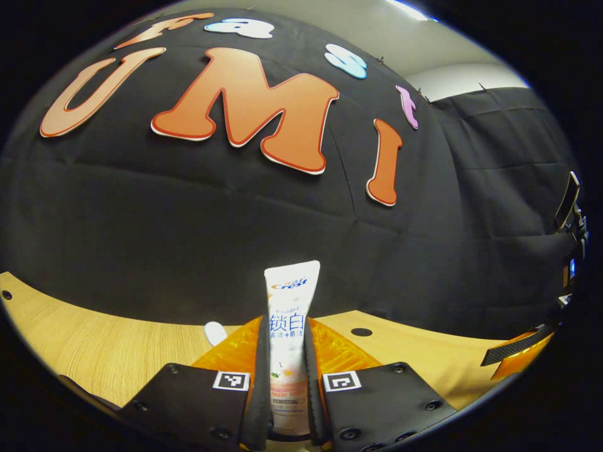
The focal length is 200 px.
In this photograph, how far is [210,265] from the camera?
1.172 feet

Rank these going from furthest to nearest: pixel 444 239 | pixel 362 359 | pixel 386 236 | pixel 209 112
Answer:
pixel 444 239, pixel 386 236, pixel 209 112, pixel 362 359

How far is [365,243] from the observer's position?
58.0 cm

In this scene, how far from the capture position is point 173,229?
31.3 cm

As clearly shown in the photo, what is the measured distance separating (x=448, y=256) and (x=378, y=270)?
1.714 ft

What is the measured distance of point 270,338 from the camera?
0.104 metres

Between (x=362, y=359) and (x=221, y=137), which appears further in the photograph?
(x=221, y=137)

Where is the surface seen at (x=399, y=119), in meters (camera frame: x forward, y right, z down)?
(0.673, 0.429, -0.516)

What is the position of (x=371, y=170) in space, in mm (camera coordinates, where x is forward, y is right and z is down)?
(567, 215, -192)

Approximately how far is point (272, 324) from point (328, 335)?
1.47 inches

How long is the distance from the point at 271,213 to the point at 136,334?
0.405m

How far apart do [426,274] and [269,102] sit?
37.89 inches

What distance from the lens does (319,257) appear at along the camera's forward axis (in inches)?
19.48

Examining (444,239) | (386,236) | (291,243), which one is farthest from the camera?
(444,239)

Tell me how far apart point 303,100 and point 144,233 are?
0.493m

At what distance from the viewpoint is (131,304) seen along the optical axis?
0.867ft

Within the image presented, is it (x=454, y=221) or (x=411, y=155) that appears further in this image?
(x=454, y=221)

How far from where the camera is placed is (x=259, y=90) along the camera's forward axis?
35.3cm

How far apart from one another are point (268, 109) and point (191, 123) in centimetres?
17.2

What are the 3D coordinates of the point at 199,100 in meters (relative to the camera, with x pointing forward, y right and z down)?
(0.289, -0.197, -0.292)

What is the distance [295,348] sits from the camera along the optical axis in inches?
3.86

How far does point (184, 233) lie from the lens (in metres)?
0.326

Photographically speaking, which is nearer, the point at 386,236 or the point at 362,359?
the point at 362,359
